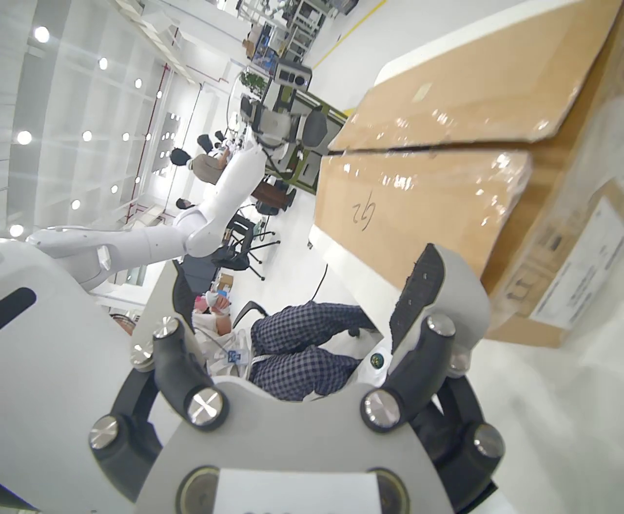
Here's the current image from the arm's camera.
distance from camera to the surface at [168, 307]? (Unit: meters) Looking through the camera, the surface at [168, 307] is about 0.092 meters away.
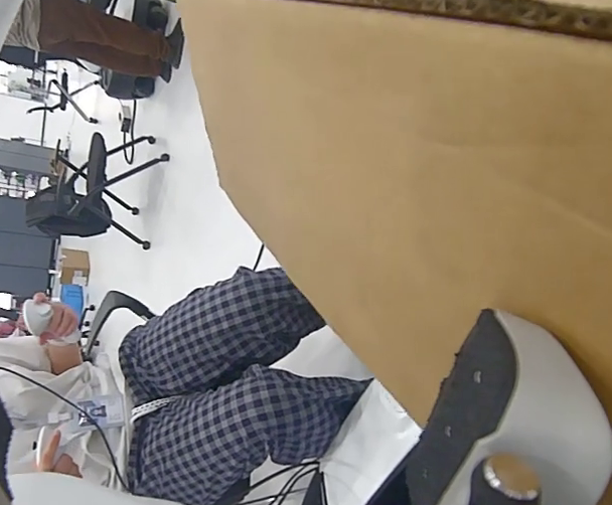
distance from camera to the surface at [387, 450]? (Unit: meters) Looking through the camera, the surface at [387, 450] is about 0.662 meters away.
